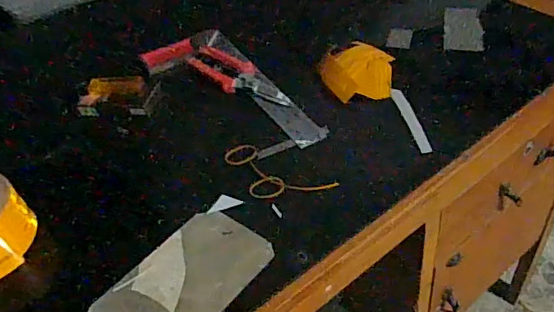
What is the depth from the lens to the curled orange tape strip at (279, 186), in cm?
51.7
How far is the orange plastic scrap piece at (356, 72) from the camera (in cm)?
62.5
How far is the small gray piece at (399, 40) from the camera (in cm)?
71.7
